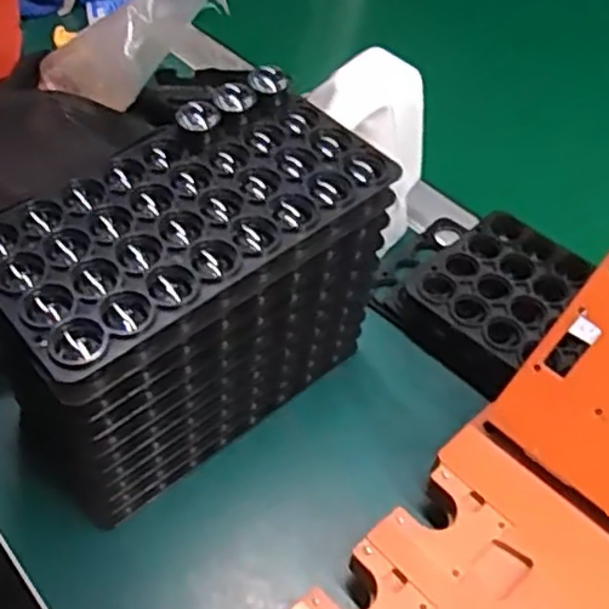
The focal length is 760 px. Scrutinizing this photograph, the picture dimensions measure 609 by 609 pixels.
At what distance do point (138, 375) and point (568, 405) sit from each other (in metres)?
0.216

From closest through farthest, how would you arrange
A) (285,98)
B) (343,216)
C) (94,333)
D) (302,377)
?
(94,333)
(343,216)
(285,98)
(302,377)

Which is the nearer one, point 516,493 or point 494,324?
point 516,493

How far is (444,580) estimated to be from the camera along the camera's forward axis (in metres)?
0.381

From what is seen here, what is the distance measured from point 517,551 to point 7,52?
53.7cm

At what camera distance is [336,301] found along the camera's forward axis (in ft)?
1.406

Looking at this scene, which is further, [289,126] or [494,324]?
[494,324]

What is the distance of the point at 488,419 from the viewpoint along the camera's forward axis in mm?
428

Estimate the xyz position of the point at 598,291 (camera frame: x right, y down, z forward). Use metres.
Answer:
(0.139, -0.007, 0.391)

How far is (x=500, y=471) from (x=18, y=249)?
10.62 inches

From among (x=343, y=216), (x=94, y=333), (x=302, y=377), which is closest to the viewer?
(x=94, y=333)

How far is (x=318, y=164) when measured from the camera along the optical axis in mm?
374

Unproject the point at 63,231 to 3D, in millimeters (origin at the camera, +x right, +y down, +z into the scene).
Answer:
(-111, -34, 335)

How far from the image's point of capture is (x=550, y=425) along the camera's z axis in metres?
0.406

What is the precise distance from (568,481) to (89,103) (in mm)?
409

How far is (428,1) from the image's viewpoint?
93.9 cm

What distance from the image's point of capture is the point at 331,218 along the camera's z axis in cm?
35.6

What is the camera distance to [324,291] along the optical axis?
0.408 meters

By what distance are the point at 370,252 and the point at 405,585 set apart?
16.6cm

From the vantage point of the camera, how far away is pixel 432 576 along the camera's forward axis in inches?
15.04

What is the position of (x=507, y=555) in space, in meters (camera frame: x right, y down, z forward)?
(0.096, 0.121, 0.393)

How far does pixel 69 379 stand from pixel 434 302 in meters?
0.255
